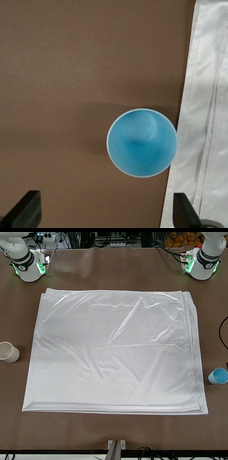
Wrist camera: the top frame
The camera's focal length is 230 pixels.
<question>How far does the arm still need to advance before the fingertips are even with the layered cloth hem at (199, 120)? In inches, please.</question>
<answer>About 6.2 inches.</answer>
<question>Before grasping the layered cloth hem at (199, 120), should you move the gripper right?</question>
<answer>Yes.</answer>
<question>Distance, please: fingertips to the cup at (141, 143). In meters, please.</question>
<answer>About 0.167 meters.</answer>
